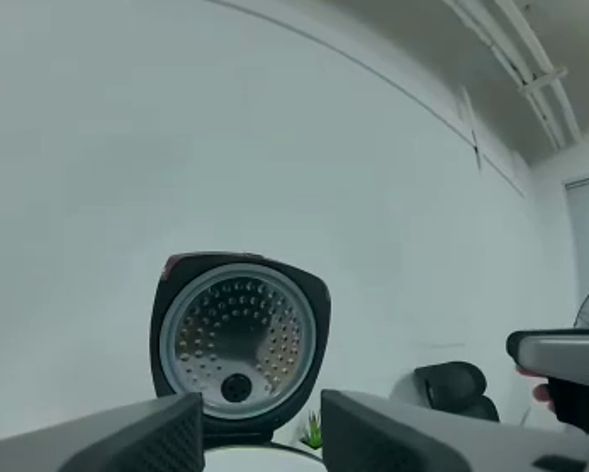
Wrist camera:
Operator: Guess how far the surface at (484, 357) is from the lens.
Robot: 1046 mm
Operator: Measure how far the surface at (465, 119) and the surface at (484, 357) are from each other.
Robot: 1408 mm
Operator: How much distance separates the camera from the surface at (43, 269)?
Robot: 368 mm
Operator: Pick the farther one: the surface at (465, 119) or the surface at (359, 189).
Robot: the surface at (465, 119)
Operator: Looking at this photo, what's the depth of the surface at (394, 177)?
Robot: 927 mm
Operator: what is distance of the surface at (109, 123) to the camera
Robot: 495 mm
